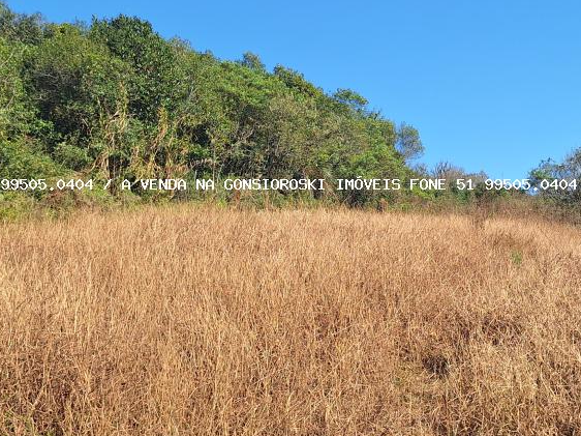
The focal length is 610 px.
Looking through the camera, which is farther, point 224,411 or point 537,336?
point 537,336

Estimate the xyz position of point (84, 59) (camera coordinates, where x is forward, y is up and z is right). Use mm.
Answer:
(15817, 4062, -5129)

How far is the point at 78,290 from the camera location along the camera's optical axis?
15.3 ft

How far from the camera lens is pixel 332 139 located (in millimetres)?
21662

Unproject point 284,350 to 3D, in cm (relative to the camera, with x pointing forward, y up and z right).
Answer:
(434, -90, -1)

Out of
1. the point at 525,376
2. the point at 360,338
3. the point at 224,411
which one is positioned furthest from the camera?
the point at 360,338

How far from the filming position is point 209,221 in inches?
383

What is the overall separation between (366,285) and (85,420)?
3.72m

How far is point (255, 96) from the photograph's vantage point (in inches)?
765

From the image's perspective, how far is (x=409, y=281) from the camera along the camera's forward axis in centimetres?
672

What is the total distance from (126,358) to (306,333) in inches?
61.3

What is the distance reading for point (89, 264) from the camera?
600 cm

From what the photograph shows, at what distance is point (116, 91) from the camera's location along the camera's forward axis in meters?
15.2

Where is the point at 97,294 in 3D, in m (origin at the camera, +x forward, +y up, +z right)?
(4.97, -0.57, -1.46)

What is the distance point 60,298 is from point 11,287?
51 centimetres

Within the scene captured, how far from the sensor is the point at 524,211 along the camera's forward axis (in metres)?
19.1

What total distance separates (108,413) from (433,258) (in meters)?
5.84

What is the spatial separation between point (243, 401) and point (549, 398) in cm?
194

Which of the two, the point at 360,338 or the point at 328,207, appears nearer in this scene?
the point at 360,338

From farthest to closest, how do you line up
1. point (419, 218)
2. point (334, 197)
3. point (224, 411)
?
point (334, 197), point (419, 218), point (224, 411)

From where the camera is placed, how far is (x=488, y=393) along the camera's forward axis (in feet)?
12.9

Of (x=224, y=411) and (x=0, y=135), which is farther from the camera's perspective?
(x=0, y=135)

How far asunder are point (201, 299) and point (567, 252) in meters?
7.93
